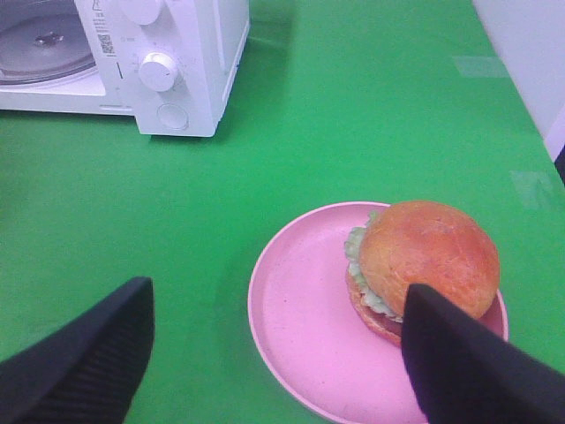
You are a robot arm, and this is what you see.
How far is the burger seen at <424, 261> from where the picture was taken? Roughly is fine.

Somewhere near 302 millimetres.

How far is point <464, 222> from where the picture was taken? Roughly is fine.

Somewhere near 315 millimetres.

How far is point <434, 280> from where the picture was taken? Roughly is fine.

Somewhere near 295 millimetres.

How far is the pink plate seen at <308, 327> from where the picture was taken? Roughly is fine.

Somewhere near 377 millimetres.

